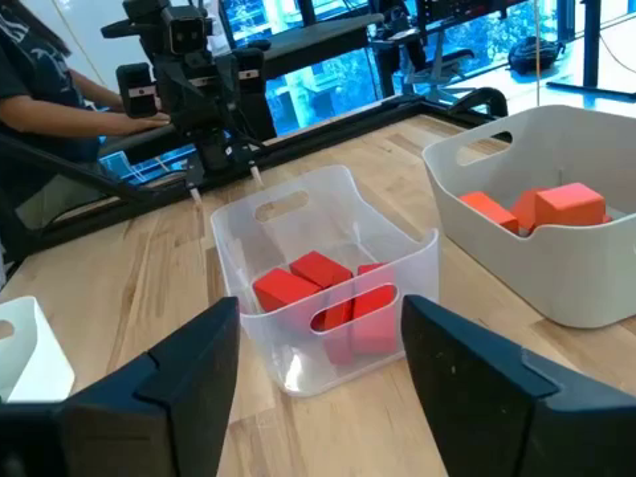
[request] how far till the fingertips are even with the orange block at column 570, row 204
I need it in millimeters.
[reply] 177 millimeters.
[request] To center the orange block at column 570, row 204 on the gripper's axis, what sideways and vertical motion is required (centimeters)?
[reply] Right 17.8 centimeters, down 2.2 centimeters.
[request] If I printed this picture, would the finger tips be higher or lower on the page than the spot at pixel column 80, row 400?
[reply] Higher.
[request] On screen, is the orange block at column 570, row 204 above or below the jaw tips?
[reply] Above.
